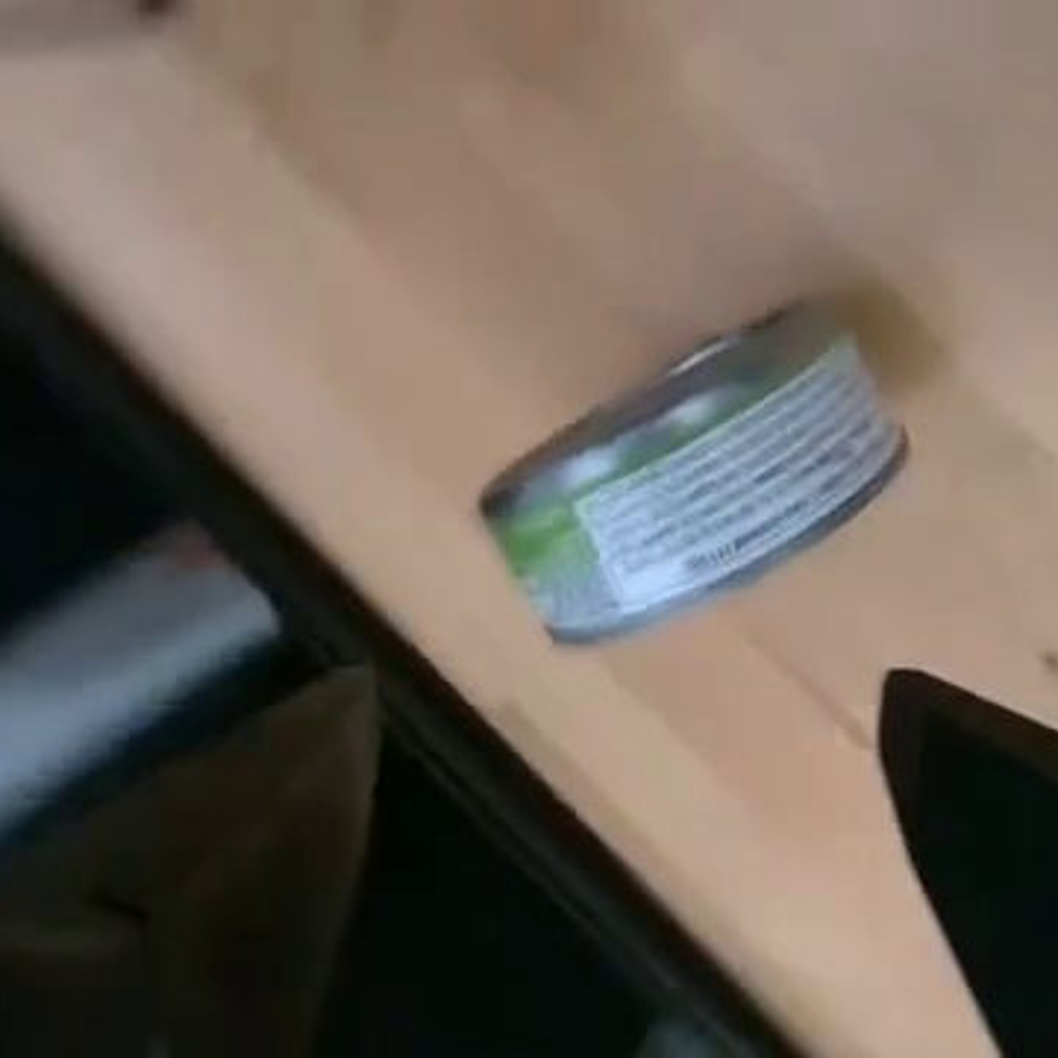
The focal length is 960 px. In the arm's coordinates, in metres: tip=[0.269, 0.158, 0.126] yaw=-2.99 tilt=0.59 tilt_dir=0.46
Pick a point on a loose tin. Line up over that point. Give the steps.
Loose tin: at (700, 468)
Where the gripper would land: (867, 451)
Gap right in the picture ≈ -0.025 m
Gap up in the picture ≈ -0.002 m
Picture right, in the arm's axes = (cos(yaw), sin(yaw)) = (cos(-2.99), sin(-2.99)) = (-0.989, -0.151)
Picture up, in the arm's axes = (-sin(yaw), cos(yaw)) = (0.151, -0.989)
Move = gap right * picture right + gap up * picture up = -0.025 * (-0.989, -0.151) + (-0.002) * (0.151, -0.989) = (0.024, 0.006) m
New position = tip + move = (0.269, 0.158) + (0.024, 0.006) = (0.293, 0.164) m
Length of the move = sqrt(0.024^2 + 0.006^2) = 0.025 m
Lined up already (within 0.02 m)? 0.025 >= 0.02, so no
